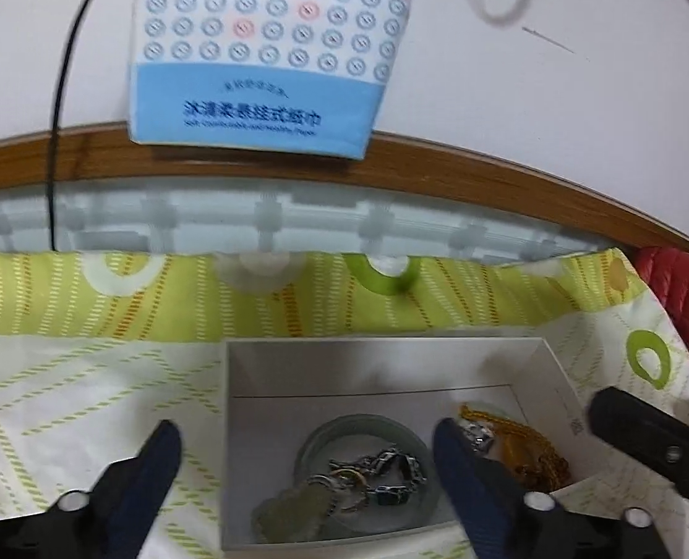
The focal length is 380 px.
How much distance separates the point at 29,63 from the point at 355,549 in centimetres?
39.0

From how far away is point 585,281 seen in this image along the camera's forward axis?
33.6 cm

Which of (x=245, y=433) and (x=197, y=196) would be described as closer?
(x=245, y=433)

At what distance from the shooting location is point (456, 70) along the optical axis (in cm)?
27.0

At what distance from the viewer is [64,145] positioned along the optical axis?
0.699 feet

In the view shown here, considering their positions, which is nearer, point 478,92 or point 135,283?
point 135,283

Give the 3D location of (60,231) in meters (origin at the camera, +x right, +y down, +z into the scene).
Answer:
(-0.270, -0.055, 0.289)

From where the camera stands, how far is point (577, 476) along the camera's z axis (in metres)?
0.157

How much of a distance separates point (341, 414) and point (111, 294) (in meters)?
0.167

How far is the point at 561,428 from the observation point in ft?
0.587

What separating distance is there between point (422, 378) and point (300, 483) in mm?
89

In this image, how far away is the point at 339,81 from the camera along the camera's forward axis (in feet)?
0.636

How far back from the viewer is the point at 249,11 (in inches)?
6.26

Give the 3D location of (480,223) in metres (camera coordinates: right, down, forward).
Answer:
(0.132, -0.056, 0.350)

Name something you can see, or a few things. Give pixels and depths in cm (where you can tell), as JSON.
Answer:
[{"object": "white box", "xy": [239, 398], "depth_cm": 18.6}, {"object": "pale jade pendant", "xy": [292, 512], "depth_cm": 14.3}, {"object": "blue tissue pack", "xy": [270, 28], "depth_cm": 16.8}, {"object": "green bangle", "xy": [338, 435]}, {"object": "dark bracelet", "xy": [388, 475]}, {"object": "wooden rail", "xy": [493, 163], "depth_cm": 28.9}]

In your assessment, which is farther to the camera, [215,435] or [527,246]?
[527,246]

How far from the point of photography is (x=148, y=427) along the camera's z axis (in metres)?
0.159

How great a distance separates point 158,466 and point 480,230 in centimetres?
34.2
